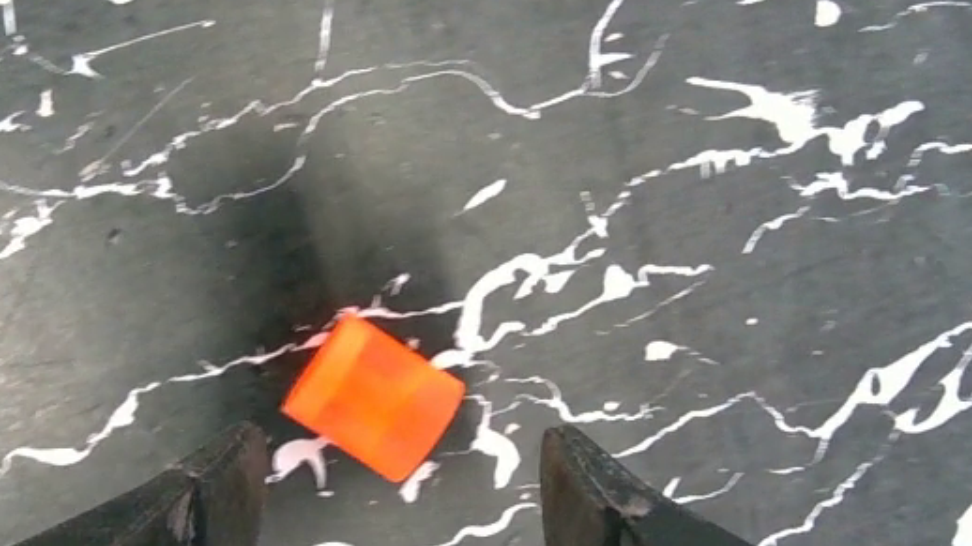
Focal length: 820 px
<question>What's the orange cap seen at <374, 396>'s width (centimeters)?</question>
<answer>roughly 3.2 centimeters</answer>
<question>Work out how far the orange cap seen at <374, 396> is from the camera's viewpoint. I need it in centimeters.</question>
<answer>roughly 17.4 centimeters</answer>
